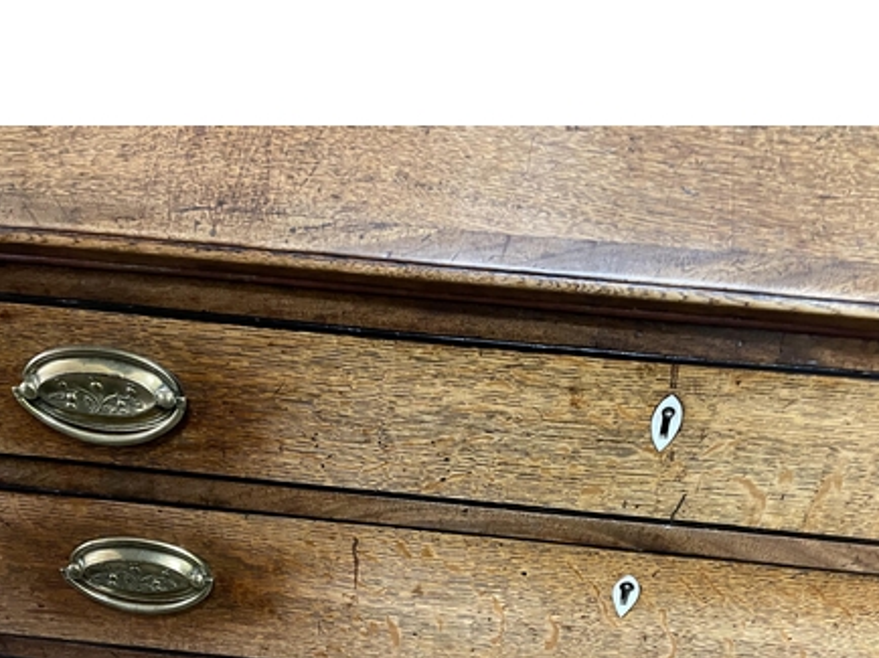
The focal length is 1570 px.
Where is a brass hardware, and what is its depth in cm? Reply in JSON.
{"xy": [102, 395], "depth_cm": 96.6}
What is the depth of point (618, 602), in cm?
102.7
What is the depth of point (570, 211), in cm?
92.4
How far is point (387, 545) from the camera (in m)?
1.023
